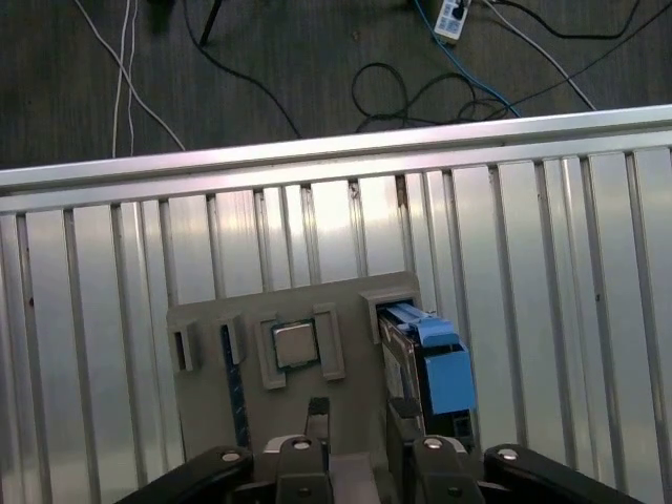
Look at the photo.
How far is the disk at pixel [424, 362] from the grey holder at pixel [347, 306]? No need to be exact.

Looks like 15 centimeters.

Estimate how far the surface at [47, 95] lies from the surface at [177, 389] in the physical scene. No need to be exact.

~124 centimeters

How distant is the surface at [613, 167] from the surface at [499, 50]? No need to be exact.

Just about 103 centimeters.

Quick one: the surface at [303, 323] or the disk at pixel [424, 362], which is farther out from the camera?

I'd go with the surface at [303, 323].

